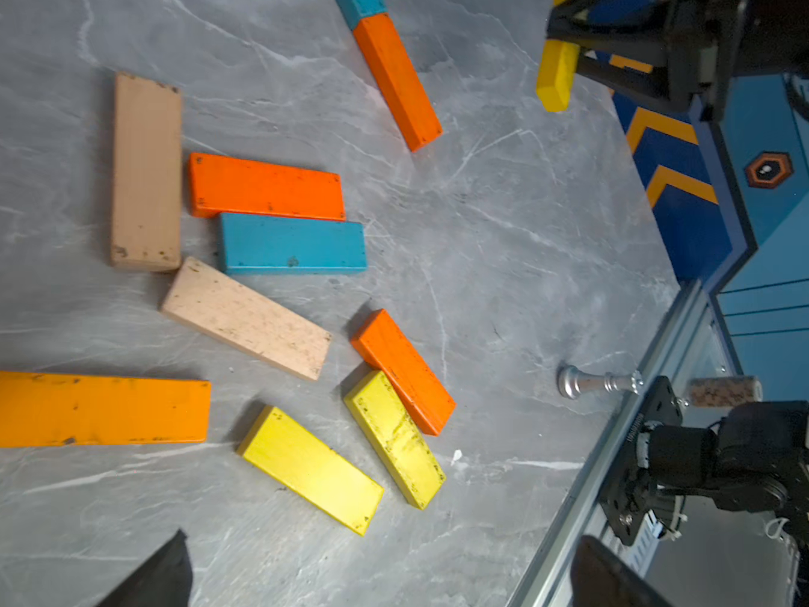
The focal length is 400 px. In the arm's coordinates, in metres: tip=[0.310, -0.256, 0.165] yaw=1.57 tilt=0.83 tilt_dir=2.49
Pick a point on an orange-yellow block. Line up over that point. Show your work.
Orange-yellow block: at (30, 408)
Spot straight below the gripper: (232, 471)
Offset right in the picture ≈ -0.084 m
Offset up in the picture ≈ 0.032 m
Picture right, in the arm's axes = (cos(yaw), sin(yaw)) = (cos(1.57), sin(1.57)) = (0.001, 1.000)
Picture up, in the arm's axes = (-sin(yaw), cos(yaw)) = (-1.000, 0.001)
Move = offset right * picture right + offset up * picture up = -0.084 * (0.001, 1.000) + 0.032 * (-1.000, 0.001) = (-0.032, -0.084) m
New position = tip + move = (0.310, -0.256) + (-0.032, -0.084) = (0.278, -0.340) m
Length of the move = sqrt((-0.032)^2 + (-0.084)^2) = 0.090 m
Lined up before moving (within 0.02 m)? 0.090 >= 0.02, so no
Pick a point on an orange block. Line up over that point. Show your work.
Orange block: at (379, 343)
Spot straight below the gripper: (232, 471)
Offset right in the picture ≈ 0.084 m
Offset up in the picture ≈ 0.069 m
Picture right, in the arm's axes = (cos(yaw), sin(yaw)) = (cos(1.57), sin(1.57)) = (0.001, 1.000)
Picture up, in the arm's axes = (-sin(yaw), cos(yaw)) = (-1.000, 0.001)
Move = offset right * picture right + offset up * picture up = 0.084 * (0.001, 1.000) + 0.069 * (-1.000, 0.001) = (-0.069, 0.084) m
New position = tip + move = (0.310, -0.256) + (-0.069, 0.084) = (0.241, -0.172) m
Length of the move = sqrt((-0.069)^2 + 0.084^2) = 0.109 m
Lined up before moving (within 0.02 m)? 0.109 >= 0.02, so no
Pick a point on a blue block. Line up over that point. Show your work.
Blue block: at (267, 245)
Spot straight below the gripper: (232, 471)
Offset right in the picture ≈ 0.008 m
Offset up in the picture ≈ 0.115 m
Picture right, in the arm's axes = (cos(yaw), sin(yaw)) = (cos(1.57), sin(1.57)) = (0.001, 1.000)
Picture up, in the arm's axes = (-sin(yaw), cos(yaw)) = (-1.000, 0.001)
Move = offset right * picture right + offset up * picture up = 0.008 * (0.001, 1.000) + 0.115 * (-1.000, 0.001) = (-0.115, 0.008) m
New position = tip + move = (0.310, -0.256) + (-0.115, 0.008) = (0.195, -0.248) m
Length of the move = sqrt((-0.115)^2 + 0.008^2) = 0.115 m
Lined up before moving (within 0.02 m)? 0.115 >= 0.02, so no
